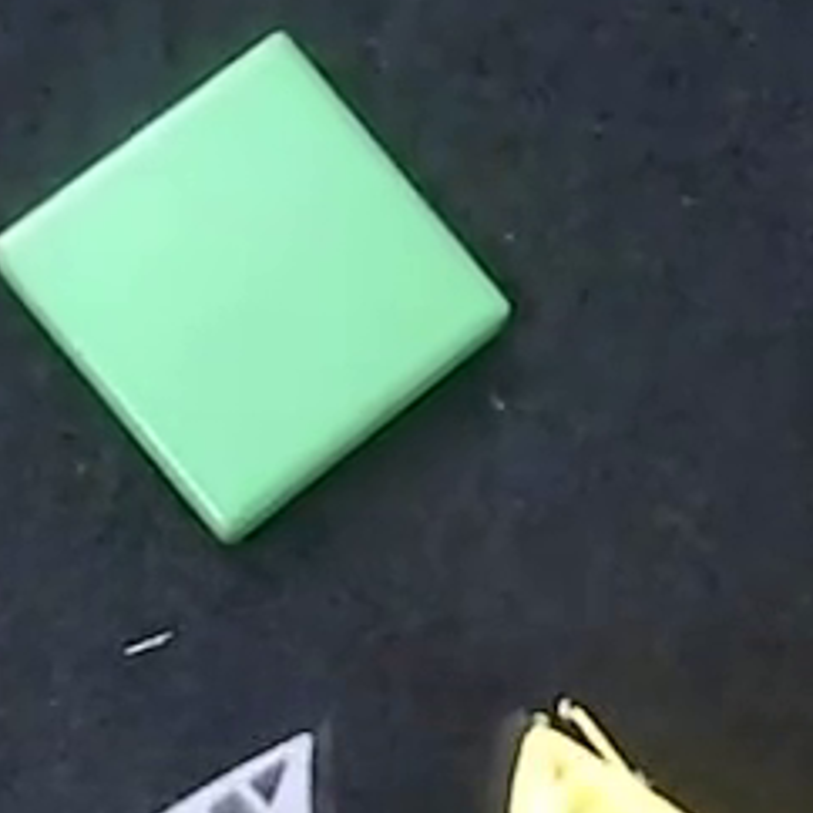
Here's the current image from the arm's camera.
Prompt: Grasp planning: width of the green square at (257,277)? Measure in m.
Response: about 0.035 metres

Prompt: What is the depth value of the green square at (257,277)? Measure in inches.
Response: about 5.6 inches

